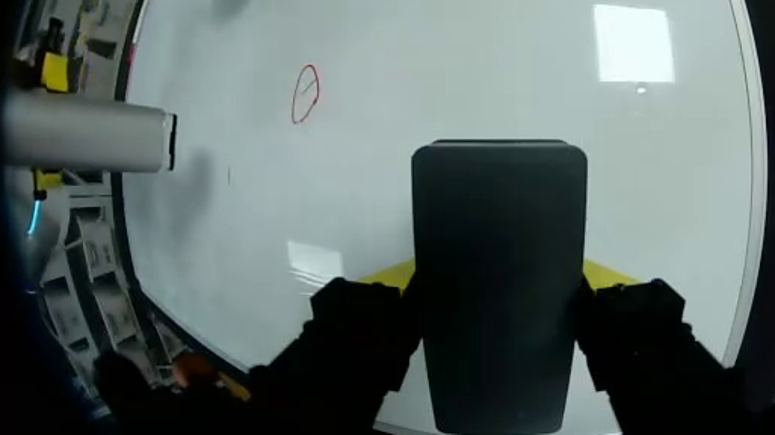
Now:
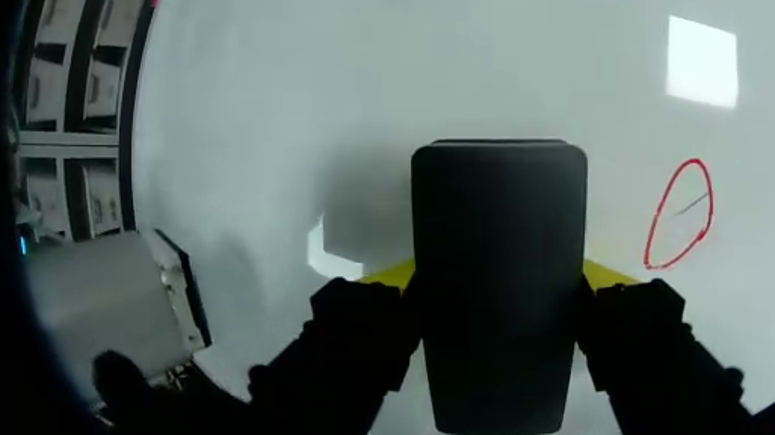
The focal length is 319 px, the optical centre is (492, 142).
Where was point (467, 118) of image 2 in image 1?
[241, 76]
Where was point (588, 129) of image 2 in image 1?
[272, 66]
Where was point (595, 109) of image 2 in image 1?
[274, 58]
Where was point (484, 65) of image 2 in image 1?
[246, 54]
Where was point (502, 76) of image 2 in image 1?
[250, 56]
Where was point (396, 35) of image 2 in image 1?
[226, 51]
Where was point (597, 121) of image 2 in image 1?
[275, 62]
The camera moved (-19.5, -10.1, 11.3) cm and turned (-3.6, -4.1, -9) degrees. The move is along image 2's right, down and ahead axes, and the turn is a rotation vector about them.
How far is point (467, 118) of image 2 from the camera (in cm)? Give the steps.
Same point in image 1: (241, 76)
Lens distortion: too large to triangulate
Depth ≈ 12.3 cm
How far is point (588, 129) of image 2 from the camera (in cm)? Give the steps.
Same point in image 1: (272, 66)
Lens distortion: too large to triangulate
Depth ≈ 11.5 cm
